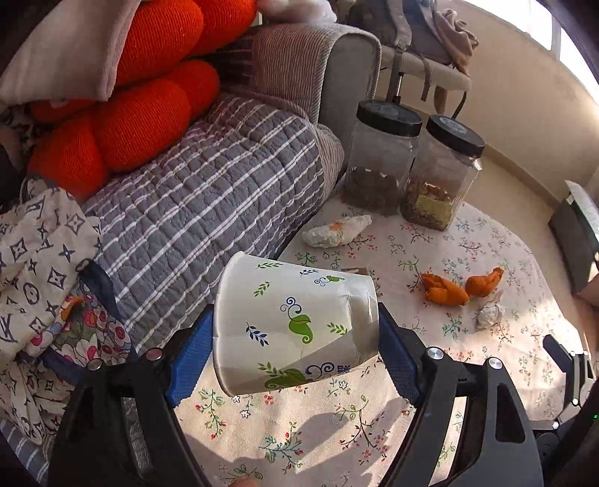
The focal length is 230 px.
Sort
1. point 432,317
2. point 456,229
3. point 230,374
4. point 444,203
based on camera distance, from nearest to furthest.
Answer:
point 230,374 < point 432,317 < point 444,203 < point 456,229

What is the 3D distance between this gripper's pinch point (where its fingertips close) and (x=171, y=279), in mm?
107

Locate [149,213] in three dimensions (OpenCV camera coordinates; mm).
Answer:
(-128, -31, 172)

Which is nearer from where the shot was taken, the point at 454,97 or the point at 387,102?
the point at 387,102

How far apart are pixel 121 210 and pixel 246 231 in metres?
0.13

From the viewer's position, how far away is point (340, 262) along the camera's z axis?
295 mm

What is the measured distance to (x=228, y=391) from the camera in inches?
3.68

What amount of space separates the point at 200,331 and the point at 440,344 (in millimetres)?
269

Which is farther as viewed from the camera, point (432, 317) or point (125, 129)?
point (432, 317)

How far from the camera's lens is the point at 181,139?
0.23 m

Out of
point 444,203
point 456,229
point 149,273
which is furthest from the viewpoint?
point 456,229

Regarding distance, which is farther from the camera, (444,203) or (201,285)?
(444,203)

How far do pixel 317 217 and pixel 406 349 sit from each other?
0.922 ft

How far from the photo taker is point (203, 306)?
8.16 inches

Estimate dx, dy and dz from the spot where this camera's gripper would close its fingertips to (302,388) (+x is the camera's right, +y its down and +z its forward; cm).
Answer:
(0.8, 10.7, 7.2)

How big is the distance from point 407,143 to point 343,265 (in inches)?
7.31

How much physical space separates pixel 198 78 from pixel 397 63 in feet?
2.11

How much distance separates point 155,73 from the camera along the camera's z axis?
17.0cm

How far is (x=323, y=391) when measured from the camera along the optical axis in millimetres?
200

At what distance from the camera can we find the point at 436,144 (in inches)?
9.68

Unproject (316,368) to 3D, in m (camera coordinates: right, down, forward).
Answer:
(0.009, 0.054, 0.093)

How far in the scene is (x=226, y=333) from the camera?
96 millimetres

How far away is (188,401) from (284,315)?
18.8cm

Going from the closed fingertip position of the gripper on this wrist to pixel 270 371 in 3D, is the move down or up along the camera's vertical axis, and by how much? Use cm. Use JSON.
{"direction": "down", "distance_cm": 1.9}

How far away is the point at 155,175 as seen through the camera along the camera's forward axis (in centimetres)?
20.1

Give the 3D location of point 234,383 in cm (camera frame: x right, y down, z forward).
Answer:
(-2.8, 6.3, 9.1)

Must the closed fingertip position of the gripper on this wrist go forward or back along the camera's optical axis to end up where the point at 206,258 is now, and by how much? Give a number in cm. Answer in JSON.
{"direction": "forward", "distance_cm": 6.0}
